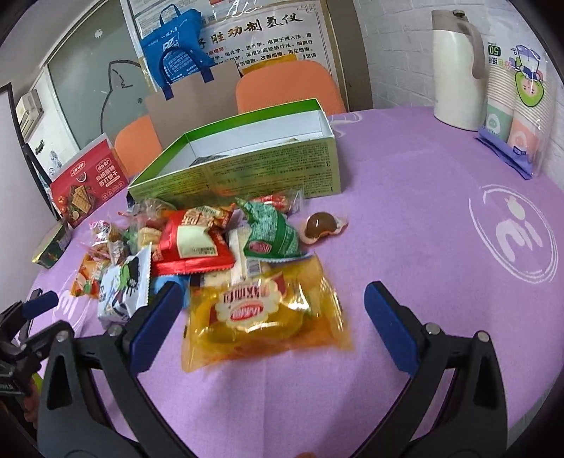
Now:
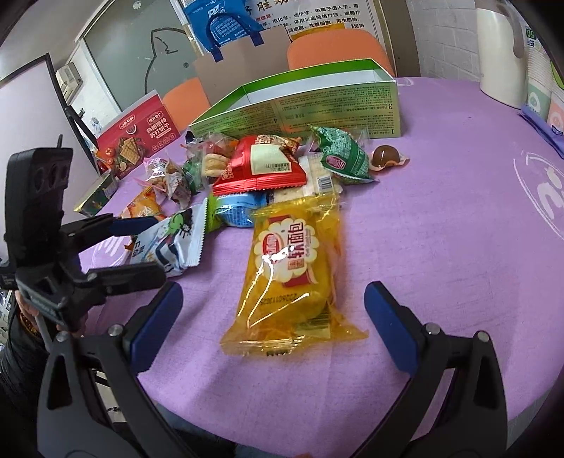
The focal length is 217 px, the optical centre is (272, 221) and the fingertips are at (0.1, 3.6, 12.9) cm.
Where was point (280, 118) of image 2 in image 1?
[212, 183]
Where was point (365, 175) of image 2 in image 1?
[294, 254]
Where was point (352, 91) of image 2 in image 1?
[285, 152]
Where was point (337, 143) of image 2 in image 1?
[262, 224]
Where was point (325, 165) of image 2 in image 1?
[248, 252]
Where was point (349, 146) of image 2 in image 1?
[275, 227]
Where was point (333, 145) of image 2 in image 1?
[258, 226]
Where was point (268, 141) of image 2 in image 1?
[195, 221]
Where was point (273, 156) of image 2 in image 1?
[198, 239]
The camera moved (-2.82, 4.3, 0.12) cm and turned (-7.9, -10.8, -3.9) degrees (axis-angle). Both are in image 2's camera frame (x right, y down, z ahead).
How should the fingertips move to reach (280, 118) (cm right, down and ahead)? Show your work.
Match in image 1: (212, 183)
Lens distortion: too large to triangulate
Depth by eye: about 23.6 cm
Right of the camera: about 1.0 cm
Down from the camera: about -12.3 cm
From the fingertips = (right, down, depth) - fingertips = (1.0, -12.3, 23.6) - (0.1, 3.6, 12.9) = (0.9, -15.9, 10.7) cm
Between the fingers? no
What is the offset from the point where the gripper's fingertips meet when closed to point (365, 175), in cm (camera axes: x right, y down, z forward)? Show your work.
Match in image 1: (294, 254)
Lens distortion: too large to triangulate
Depth by eye: about 16.8 cm
Right of the camera: about 7.8 cm
Down from the camera: about -3.9 cm
From the fingertips = (right, down, depth) - fingertips = (7.8, -3.9, 16.8) - (0.1, 3.6, 12.9) = (7.7, -7.5, 3.9) cm
Between the fingers? no
